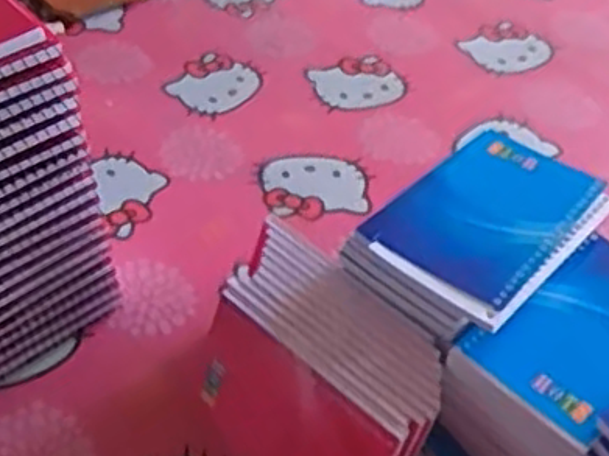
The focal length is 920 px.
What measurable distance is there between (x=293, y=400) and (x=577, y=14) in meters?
0.563

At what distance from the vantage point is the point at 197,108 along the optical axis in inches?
29.97

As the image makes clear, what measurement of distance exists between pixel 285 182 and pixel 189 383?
205 millimetres

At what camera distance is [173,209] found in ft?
2.211

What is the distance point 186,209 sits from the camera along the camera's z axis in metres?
0.673

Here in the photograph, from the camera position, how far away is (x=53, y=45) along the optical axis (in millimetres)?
449

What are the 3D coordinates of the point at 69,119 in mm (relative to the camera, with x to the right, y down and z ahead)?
(-125, -58, 477)

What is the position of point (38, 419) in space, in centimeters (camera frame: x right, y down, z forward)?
(-15.8, 11.4, 54.0)

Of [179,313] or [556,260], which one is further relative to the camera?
[179,313]

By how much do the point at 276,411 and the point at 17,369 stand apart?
16.9 centimetres

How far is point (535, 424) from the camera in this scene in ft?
1.541

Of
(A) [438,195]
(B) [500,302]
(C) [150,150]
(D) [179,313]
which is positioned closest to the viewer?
(B) [500,302]

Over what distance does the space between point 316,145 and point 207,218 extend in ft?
0.389

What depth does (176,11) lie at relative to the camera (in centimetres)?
86.7

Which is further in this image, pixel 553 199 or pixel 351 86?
pixel 351 86

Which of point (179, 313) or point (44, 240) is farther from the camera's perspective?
point (179, 313)

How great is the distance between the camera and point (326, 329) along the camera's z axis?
0.508 m

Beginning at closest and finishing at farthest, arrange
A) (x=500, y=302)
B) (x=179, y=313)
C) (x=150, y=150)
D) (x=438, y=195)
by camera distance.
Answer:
(x=500, y=302), (x=438, y=195), (x=179, y=313), (x=150, y=150)

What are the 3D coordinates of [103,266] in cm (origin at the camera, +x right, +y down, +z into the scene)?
(-12.6, 2.4, 57.0)

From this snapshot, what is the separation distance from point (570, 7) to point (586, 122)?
0.183m

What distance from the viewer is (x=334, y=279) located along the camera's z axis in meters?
0.532

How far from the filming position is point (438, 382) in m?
0.490

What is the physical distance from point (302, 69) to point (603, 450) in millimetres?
452
